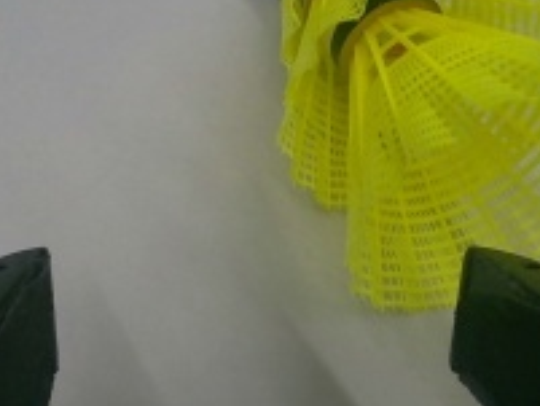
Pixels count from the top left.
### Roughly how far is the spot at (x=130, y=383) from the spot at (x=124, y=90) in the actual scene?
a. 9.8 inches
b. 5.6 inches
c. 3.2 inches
c

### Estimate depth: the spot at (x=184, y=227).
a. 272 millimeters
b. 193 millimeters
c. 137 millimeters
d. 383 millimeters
c

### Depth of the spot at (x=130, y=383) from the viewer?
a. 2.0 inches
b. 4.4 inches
b

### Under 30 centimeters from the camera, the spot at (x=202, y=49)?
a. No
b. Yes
b

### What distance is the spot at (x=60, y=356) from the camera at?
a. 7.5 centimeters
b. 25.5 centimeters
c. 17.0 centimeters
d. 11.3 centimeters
d

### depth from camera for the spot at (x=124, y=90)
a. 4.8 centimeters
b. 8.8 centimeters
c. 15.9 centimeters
c

